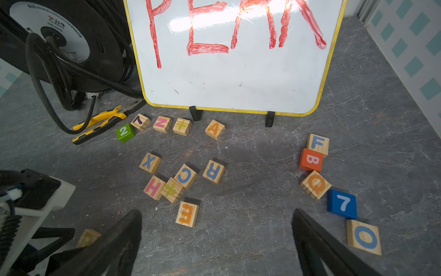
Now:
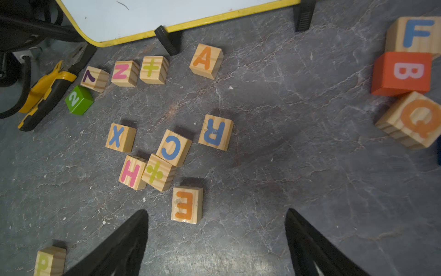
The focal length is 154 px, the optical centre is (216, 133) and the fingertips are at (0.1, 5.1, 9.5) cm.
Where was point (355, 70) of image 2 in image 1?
[292, 153]
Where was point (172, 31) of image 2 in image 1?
[199, 109]
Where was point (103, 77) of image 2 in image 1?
[147, 122]
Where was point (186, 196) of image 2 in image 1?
[188, 208]
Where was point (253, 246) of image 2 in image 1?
[224, 249]
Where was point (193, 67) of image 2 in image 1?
[207, 131]
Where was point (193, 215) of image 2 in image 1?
[191, 220]
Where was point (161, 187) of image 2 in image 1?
[173, 200]
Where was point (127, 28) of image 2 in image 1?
[173, 101]
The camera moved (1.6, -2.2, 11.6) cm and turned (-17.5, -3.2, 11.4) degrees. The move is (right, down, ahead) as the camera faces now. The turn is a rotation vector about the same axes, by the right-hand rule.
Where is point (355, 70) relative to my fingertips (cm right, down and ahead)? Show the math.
In image 1: (292, 153)
Lens distortion: small
Corrected for the turn = (292, 153) rotated by (17.5, 3.2, -11.4) degrees = (303, 88)
Parallax in x = 303 - 355 = -52 px
Pixels from centre = 303 - 216 = 87 px
Depth = (focal length × move right - pixels from centre × move ahead) / parallax = (154 × 1.6 - 87 × 11.6) / (-52) = (246.4 - 1009.2) / (-52) = -762.8 / (-52) = 14.7 cm
Right of the camera ≈ 13.3 cm
Down from the camera ≈ -5.6 cm
From the fingertips = (right, down, depth) - fingertips = (13.3, -5.6, 14.7) - (0.1, 5.1, 9.5) = (13.2, -10.7, 5.2) cm
Would the fingertips close on that exact spot? no
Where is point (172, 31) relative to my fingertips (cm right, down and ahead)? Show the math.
In image 1: (199, 109)
Lens distortion: small, but non-square pixels can throw off triangulation
Estimated depth ≈ 18.8 cm
Right of the camera ≈ -5.4 cm
Down from the camera ≈ -11.6 cm
From the fingertips = (right, down, depth) - fingertips = (-5.4, -11.6, 18.8) - (0.1, 5.1, 9.5) = (-5.5, -16.7, 9.3) cm
Would the fingertips close on that exact spot? no
